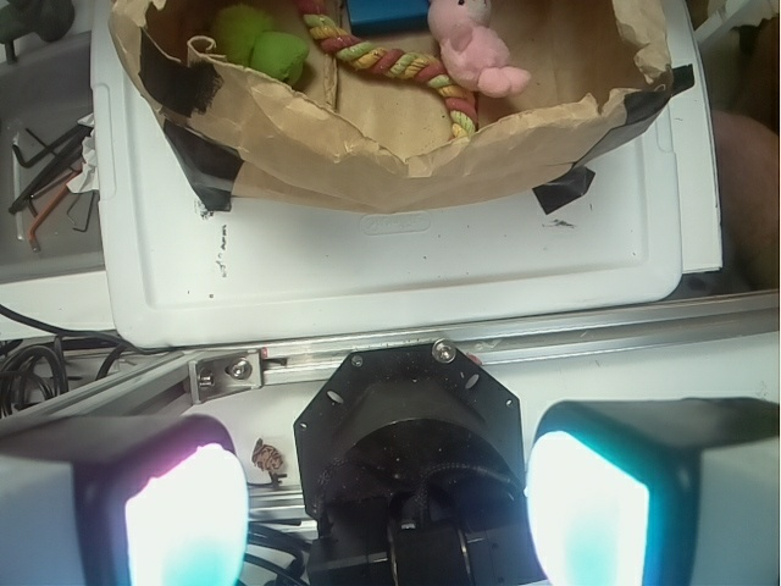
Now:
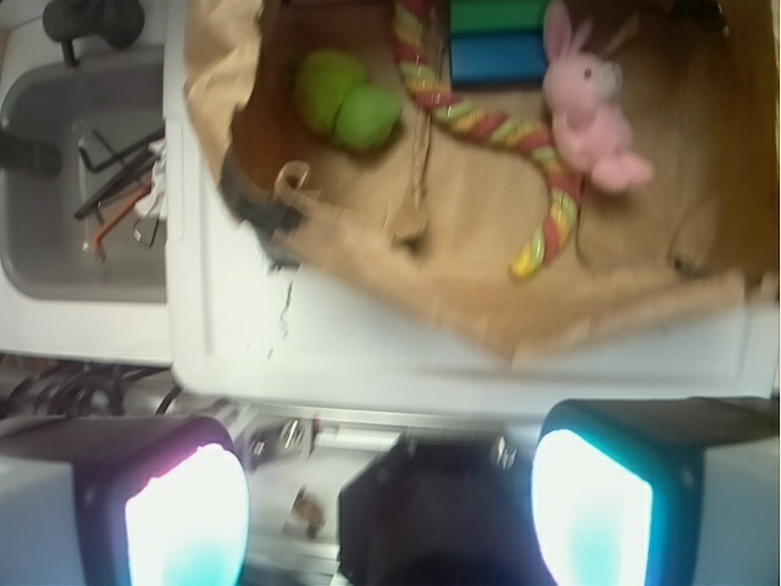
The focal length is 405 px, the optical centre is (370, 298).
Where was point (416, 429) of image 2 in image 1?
[360, 348]
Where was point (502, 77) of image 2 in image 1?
[394, 19]
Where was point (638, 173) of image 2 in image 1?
[518, 77]
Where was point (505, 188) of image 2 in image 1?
[411, 116]
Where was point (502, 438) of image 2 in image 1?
[441, 341]
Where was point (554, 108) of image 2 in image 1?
[439, 37]
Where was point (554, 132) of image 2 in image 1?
[443, 59]
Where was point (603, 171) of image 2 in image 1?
[486, 77]
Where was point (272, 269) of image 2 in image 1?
[205, 214]
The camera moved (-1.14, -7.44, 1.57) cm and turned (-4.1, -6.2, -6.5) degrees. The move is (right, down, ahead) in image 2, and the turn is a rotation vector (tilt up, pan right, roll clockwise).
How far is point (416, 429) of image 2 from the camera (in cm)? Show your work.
Match in image 1: (360, 348)
Lens distortion: small
Corrected for the turn = (360, 348) rotated by (4.1, 6.2, 6.5) degrees = (400, 320)
Shift in y = 320 − 429 = -109 px
Pixels from centre = 320 − 298 = 22 px
Depth = (focal length × move down − pixels from centre × move ahead) ÷ shift = (405 × (-7.44) − 22 × 1.57) ÷ (-109) = (-3013.2 − 34.54) ÷ (-109) = -3047.74 ÷ (-109) = 28.0 cm
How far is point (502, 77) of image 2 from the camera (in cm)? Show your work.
Match in image 1: (394, 19)
Lens distortion: too large to triangulate
Estimated depth ≈ 23.3 cm
